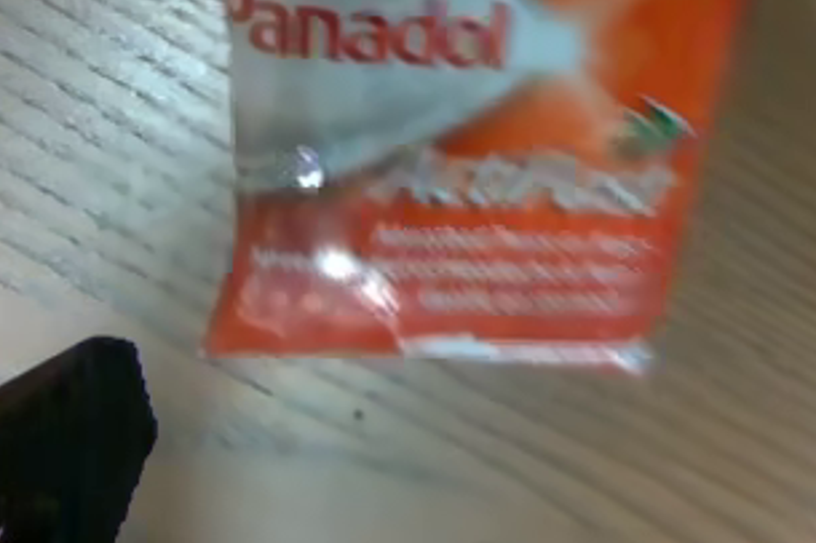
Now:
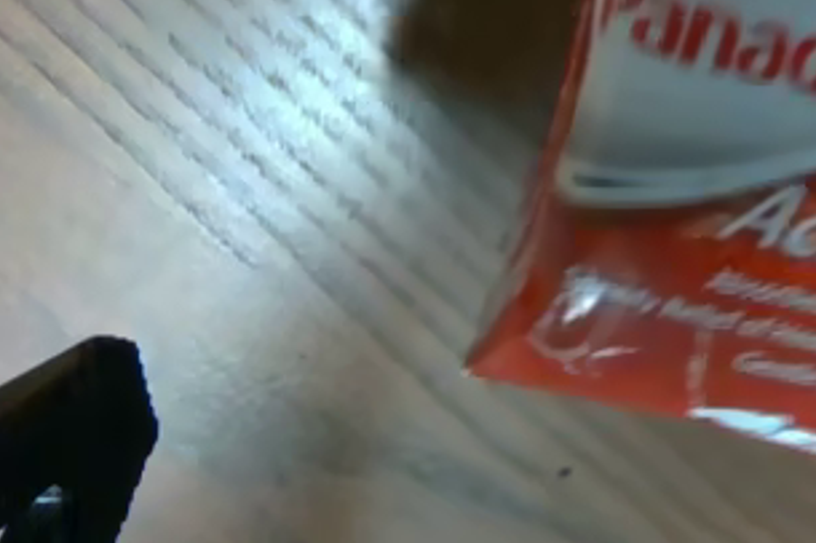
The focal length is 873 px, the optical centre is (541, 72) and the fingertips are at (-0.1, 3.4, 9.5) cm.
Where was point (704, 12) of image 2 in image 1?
[304, 12]
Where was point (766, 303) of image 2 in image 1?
[430, 246]
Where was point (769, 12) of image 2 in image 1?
[360, 3]
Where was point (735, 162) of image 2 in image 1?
[370, 134]
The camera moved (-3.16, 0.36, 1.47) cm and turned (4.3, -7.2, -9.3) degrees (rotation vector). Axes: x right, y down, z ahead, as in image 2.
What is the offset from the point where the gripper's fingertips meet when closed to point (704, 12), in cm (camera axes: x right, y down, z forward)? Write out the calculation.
Match in image 1: (304, 12)
Lens distortion: small
Without the rotation = (304, 12) rotated by (-4.3, 7.2, 9.3) degrees = (426, 50)
Shift in x = 426 - 704 = -278 px
Pixels from centre = 426 - 541 = -115 px
Depth = (focal length · move right - pixels from centre · move ahead) / shift = (873 · (-3.16) - (-115) · 1.47) / (-278) = (-2758.68 - (-169.05)) / (-278) = -2589.63 / (-278) = 9.3 cm
Right of the camera = (x - centre x) · depth / focal length = (704 - 541) · 9.3 / 873 = 1.7 cm
Down from the camera = (y - centre y) · depth / focal length = (12 - 72) · 9.3 / 873 = -0.6 cm
Offset = (right, down, depth) - fingertips = (1.7, -0.6, 9.3) - (-0.1, 3.4, 9.5) = (1.8, -4.0, -0.2) cm
Would closing now pinch that exact spot? no
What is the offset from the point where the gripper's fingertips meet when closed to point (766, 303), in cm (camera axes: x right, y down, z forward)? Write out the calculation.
Match in image 1: (430, 246)
Lens distortion: small
Without the rotation = (430, 246) rotated by (-4.3, 7.2, 9.3) degrees = (507, 301)
Shift in x = 507 - 766 = -259 px
Pixels from centre = 507 - 541 = -34 px
Depth = (focal length · move right - pixels from centre · move ahead) / shift = (873 · (-3.16) - (-34) · 1.47) / (-259) = (-2758.68 - (-49.98)) / (-259) = -2708.7 / (-259) = 10.5 cm
Right of the camera = (x - centre x) · depth / focal length = (766 - 541) · 10.5 / 873 = 2.7 cm
Down from the camera = (y - centre y) · depth / focal length = (303 - 72) · 10.5 / 873 = 2.8 cm
Offset = (right, down, depth) - fingertips = (2.7, 2.8, 10.5) - (-0.1, 3.4, 9.5) = (2.8, -0.6, 1.0) cm
Would closing now pinch that exact spot? maybe
